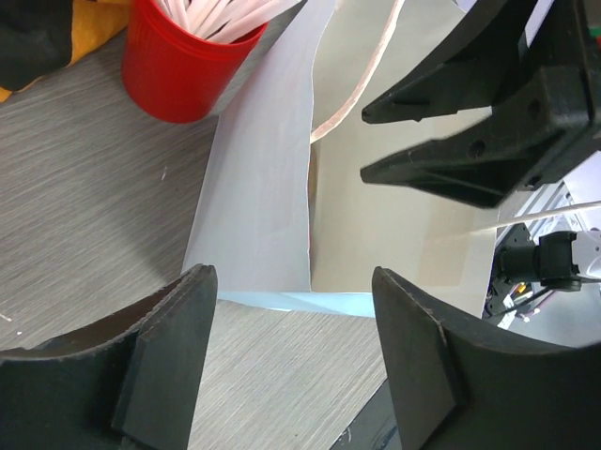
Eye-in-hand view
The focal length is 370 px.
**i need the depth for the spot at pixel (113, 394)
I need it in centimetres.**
around 7 centimetres

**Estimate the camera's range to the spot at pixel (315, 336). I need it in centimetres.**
around 46 centimetres

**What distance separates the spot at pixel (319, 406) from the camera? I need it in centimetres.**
around 45 centimetres

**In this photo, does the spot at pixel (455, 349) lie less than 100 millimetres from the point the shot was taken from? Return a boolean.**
true

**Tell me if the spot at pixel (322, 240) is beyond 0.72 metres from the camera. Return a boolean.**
false

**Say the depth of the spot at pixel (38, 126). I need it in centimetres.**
around 34 centimetres

